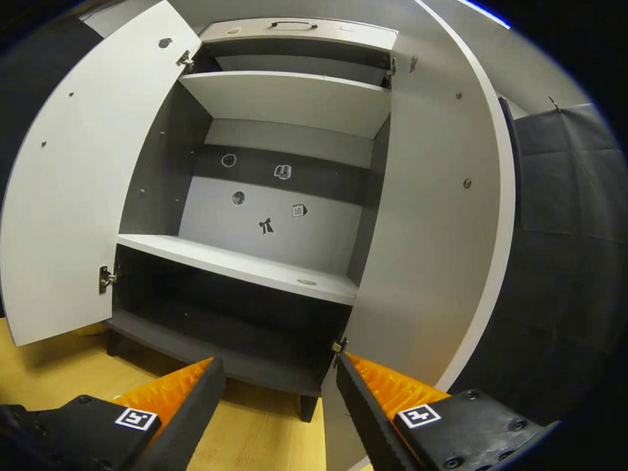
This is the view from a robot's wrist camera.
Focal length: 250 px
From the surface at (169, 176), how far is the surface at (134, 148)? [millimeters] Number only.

170

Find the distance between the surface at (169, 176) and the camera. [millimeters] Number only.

525

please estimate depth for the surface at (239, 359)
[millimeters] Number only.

458

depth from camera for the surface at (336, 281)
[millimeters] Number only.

517

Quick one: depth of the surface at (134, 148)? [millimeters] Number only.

358

